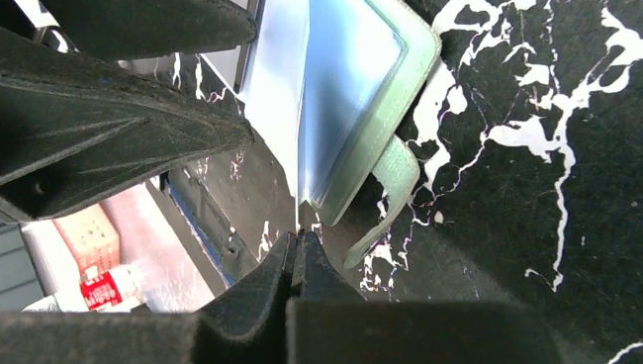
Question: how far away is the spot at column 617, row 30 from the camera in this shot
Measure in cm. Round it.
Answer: Approximately 10 cm.

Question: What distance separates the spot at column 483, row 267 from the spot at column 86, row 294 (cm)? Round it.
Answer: Roughly 76 cm.

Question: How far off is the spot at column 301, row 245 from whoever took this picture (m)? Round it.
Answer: It's roughly 0.12 m from the lens.

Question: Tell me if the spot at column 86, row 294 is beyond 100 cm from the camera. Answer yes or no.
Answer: No.

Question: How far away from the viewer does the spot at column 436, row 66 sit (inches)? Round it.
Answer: It's 5 in away.

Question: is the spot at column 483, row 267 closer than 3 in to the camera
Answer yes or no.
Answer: No.

